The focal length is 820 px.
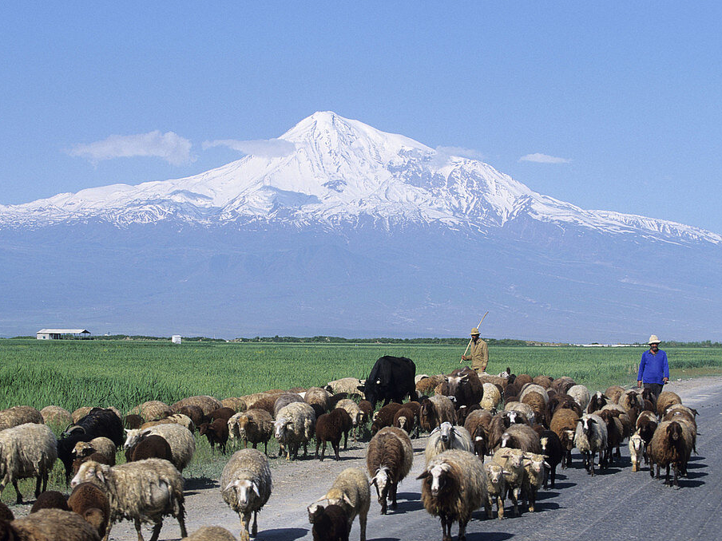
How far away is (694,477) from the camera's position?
49.9ft

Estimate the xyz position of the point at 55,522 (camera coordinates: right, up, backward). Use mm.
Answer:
(-2989, -2467, -8009)

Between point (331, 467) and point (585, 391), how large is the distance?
11.1 m

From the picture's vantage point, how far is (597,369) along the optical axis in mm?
50364

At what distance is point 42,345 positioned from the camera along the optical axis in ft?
253

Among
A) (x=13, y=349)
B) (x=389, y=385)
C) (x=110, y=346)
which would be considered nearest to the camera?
(x=389, y=385)

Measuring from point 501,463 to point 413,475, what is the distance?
3922 mm

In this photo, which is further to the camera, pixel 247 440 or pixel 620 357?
pixel 620 357

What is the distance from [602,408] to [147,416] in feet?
34.3

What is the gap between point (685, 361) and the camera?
204 feet

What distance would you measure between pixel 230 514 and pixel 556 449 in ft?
19.3

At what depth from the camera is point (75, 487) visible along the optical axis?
9988mm

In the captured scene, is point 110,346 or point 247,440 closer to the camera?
point 247,440

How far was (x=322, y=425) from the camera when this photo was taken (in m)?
17.0

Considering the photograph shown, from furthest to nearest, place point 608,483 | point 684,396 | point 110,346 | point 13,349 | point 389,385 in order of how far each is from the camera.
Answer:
point 110,346, point 13,349, point 684,396, point 389,385, point 608,483

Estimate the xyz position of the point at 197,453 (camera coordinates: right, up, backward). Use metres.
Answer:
(-3.48, -3.91, -17.47)

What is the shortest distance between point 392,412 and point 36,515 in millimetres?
10716

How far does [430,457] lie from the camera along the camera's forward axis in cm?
1371

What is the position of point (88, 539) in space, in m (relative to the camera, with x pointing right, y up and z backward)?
(-2.69, -2.66, -8.09)

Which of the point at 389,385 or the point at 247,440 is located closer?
the point at 247,440

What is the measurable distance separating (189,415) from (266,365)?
2839 cm

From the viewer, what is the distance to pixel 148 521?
10.5 m

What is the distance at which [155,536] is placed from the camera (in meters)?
10.5
